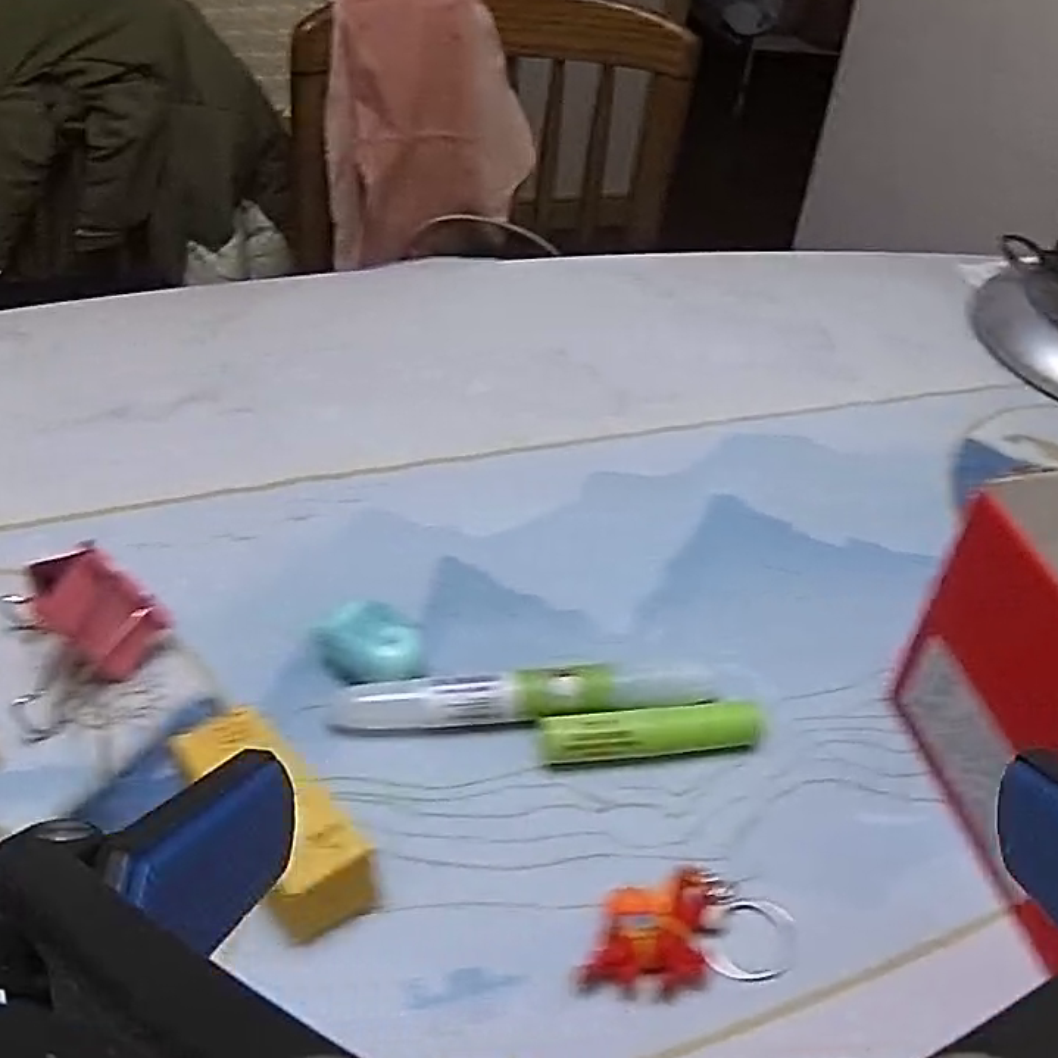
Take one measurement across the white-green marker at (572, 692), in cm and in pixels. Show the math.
Real size: about 14.1 cm
Edges: (328, 713), (712, 681)
Size in the image = sqrt((712 - 328)^2 + (713 - 681)^2) = 385 px
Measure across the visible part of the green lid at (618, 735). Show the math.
Real size: about 8.2 cm
Edges: (540, 743), (762, 722)
Size in the image = sqrt((762 - 540)^2 + (743 - 722)^2) = 223 px
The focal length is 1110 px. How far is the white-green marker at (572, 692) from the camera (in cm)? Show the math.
Distance = focal length * real size / size in the image = 1110 * 14.1 / 385 = 40.7 cm
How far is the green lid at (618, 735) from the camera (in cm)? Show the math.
Distance = focal length * real size / size in the image = 1110 * 8.2 / 223 = 40.8 cm
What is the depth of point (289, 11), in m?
1.686
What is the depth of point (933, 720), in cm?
40.3
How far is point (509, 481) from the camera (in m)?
0.504
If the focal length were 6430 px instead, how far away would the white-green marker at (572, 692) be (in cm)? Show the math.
Distance = focal length * real size / size in the image = 6430 * 14.1 / 385 = 235.5 cm
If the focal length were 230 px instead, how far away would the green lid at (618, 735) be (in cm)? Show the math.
Distance = focal length * real size / size in the image = 230 * 8.2 / 223 = 8.5 cm
